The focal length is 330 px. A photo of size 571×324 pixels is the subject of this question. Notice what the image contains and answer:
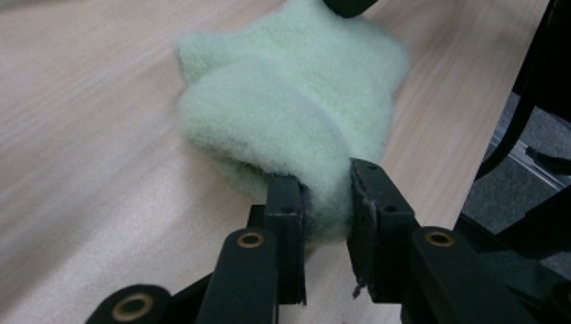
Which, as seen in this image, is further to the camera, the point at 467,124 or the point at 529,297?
the point at 467,124

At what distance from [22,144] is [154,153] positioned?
40 millimetres

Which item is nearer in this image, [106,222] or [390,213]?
[390,213]

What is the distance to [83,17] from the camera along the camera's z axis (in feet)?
0.449

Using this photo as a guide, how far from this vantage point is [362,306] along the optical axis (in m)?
0.111

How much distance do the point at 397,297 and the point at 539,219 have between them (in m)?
0.375

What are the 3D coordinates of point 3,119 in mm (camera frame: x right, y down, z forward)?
(-92, -14, 111)

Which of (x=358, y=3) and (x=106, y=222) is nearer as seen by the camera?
(x=106, y=222)

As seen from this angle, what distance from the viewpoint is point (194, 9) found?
0.505 ft

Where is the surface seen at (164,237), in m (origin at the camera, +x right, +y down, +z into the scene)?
(-0.038, 0.024, 0.107)

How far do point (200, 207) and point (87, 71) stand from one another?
68 mm

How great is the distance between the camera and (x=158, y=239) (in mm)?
106

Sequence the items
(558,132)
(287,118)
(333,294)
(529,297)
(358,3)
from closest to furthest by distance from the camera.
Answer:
(529,297) → (287,118) → (333,294) → (358,3) → (558,132)

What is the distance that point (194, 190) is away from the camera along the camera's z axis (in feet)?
0.380

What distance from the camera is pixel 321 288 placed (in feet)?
0.364

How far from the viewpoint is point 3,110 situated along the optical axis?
11.2 cm

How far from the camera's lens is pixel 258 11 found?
0.536 ft

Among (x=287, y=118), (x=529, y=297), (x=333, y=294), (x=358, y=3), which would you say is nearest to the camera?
(x=529, y=297)

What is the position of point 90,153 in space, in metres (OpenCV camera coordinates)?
(-0.065, -0.003, 0.113)

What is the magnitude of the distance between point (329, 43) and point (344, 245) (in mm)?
78

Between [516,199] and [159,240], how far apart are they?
3.585ft

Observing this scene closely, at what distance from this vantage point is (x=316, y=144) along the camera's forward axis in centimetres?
9.1

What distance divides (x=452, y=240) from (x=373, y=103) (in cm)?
7.0
